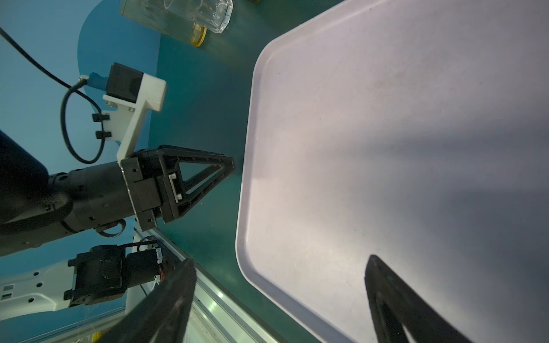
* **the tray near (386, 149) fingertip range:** 115 millimetres
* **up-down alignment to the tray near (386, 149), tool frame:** up by 26 millimetres
